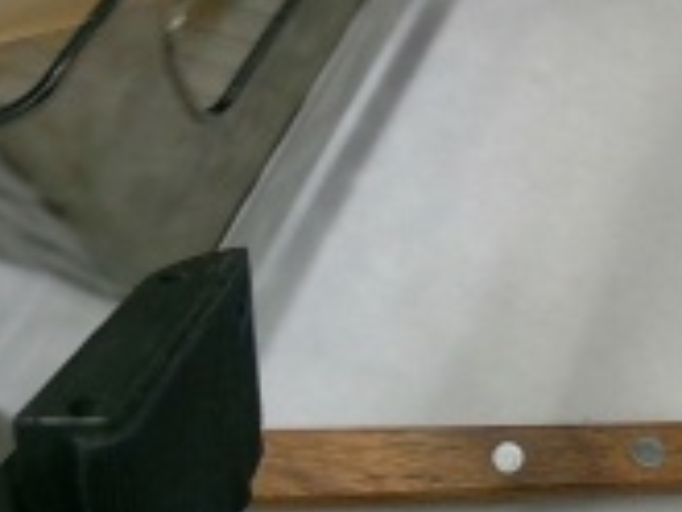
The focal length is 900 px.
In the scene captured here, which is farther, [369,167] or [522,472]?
[369,167]

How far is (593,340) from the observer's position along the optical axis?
19.3 centimetres

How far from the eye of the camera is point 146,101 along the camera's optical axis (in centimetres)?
17.8

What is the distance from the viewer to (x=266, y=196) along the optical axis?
227mm

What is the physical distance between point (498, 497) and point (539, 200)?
74 mm

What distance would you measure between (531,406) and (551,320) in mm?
21

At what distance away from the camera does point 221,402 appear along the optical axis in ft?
0.294

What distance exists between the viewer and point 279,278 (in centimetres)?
21.6

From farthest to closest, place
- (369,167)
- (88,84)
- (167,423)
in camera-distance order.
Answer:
(369,167), (88,84), (167,423)

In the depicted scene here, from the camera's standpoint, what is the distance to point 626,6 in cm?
23.7

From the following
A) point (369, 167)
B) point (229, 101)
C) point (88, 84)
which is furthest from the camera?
point (369, 167)

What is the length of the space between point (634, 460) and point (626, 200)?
0.068 metres

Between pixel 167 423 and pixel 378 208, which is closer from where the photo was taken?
pixel 167 423

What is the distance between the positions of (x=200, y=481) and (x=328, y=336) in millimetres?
122

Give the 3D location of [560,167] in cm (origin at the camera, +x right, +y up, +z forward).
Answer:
(5.4, 2.2, 21.6)

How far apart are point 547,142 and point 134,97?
3.98 inches

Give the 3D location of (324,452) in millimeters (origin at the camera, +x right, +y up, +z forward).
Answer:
(-3, -39, 182)

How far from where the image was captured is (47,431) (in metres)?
0.070

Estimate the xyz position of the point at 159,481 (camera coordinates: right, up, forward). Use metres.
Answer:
(-0.014, -0.018, 0.075)

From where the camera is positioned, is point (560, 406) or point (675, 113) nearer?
point (560, 406)

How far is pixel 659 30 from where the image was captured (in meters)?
0.231

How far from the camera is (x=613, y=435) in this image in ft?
0.558
